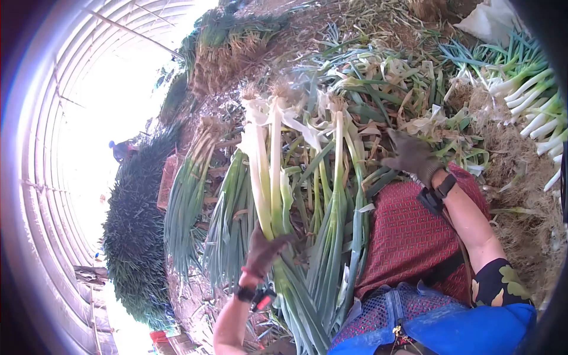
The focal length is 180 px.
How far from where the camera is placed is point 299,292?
14.39 inches

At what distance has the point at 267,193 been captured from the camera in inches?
16.61

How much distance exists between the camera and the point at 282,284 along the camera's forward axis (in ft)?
1.225

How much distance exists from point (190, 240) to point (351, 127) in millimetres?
1079

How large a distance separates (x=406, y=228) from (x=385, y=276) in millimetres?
128

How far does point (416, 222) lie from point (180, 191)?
3.822 ft

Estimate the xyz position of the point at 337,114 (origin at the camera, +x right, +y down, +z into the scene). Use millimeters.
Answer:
(151, -252, 638)

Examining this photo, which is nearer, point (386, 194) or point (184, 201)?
point (386, 194)

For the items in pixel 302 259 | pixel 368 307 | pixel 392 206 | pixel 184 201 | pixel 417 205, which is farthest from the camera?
pixel 184 201

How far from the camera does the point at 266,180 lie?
43.1 cm

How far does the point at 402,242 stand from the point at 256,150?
427 millimetres

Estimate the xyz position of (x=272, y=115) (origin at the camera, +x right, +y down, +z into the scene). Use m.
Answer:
(-0.058, -0.160, 0.412)

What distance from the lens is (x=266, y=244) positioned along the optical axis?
14.57 inches

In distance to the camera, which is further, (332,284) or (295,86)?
(295,86)

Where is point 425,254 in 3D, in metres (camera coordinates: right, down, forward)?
(0.299, 0.168, 0.324)

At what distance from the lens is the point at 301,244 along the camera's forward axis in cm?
63.2

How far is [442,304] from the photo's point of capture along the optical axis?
16.3cm

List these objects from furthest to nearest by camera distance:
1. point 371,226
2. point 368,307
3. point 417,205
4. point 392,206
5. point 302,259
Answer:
point 302,259
point 371,226
point 392,206
point 417,205
point 368,307

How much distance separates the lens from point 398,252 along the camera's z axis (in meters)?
0.371

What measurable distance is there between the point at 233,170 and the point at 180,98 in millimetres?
3021

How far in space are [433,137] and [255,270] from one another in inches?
29.93

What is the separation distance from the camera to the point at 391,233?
398mm

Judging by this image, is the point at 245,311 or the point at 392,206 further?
the point at 392,206
